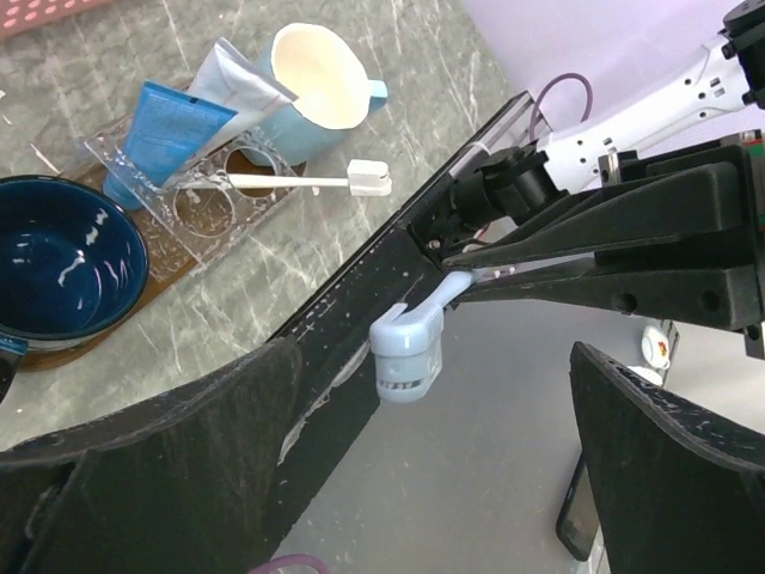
Would a rightward swipe starting at the toothpaste at 178,120, as seen by the camera, head toward the dark mug at 48,266? Return JSON.

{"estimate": "no"}

Which side, left or right, should the arm veer to deliberately nudge the toothpaste at 178,120? Return JSON.

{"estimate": "left"}

From the camera's angle, does the pale blue mug at 308,60 head right if it's pushed at the dark mug at 48,266? Return JSON.

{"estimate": "no"}

